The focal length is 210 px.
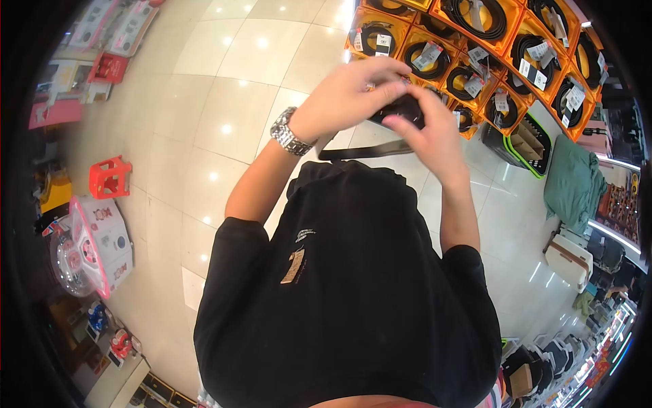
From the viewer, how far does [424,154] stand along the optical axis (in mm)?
228

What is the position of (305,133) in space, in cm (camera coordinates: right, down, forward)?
(-3.0, -8.3, 20.9)

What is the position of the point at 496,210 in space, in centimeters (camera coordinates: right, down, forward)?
(149.8, -1.6, 150.0)

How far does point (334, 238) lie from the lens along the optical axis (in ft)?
0.885

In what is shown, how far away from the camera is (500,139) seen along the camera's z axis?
1087 mm

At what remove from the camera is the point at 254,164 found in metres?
0.260

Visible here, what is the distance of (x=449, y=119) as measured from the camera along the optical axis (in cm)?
19.6

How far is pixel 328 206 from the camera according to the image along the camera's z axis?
33.3 cm

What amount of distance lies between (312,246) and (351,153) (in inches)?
16.47

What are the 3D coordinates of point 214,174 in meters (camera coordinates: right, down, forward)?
(-1.002, -0.319, 1.538)

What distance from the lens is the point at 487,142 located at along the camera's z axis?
1.226 meters

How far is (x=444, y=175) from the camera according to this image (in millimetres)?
244

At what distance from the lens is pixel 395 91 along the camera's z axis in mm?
192
